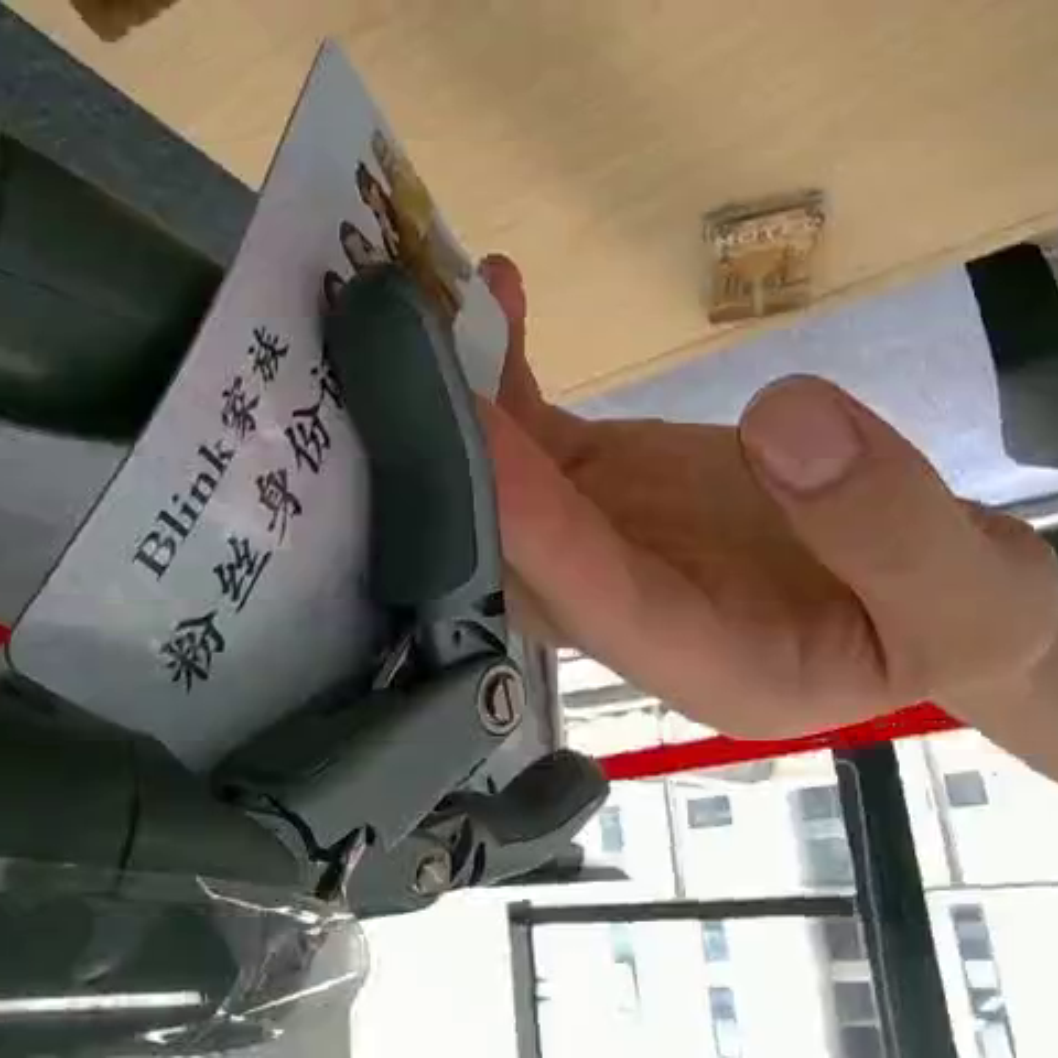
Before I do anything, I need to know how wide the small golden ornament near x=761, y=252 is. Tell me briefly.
My estimate is 5.0 cm.
